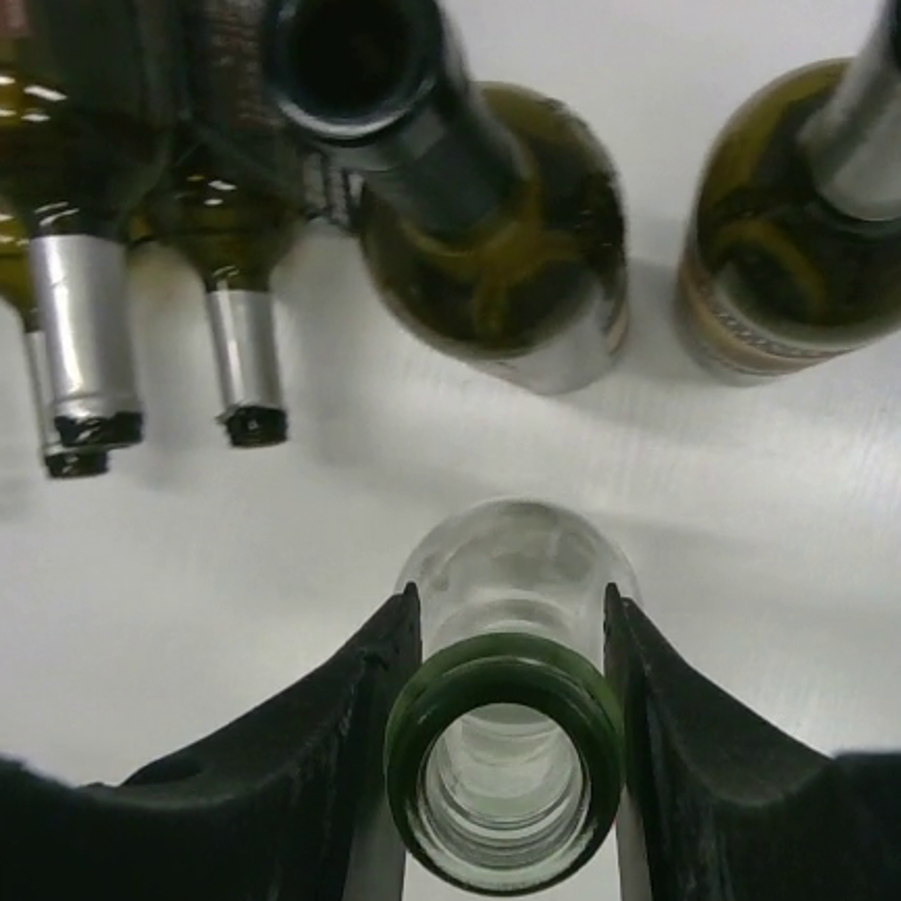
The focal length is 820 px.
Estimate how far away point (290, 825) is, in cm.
6.8
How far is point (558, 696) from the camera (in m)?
0.107
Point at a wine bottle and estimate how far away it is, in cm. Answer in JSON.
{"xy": [227, 202], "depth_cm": 35.3}
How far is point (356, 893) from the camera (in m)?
0.089
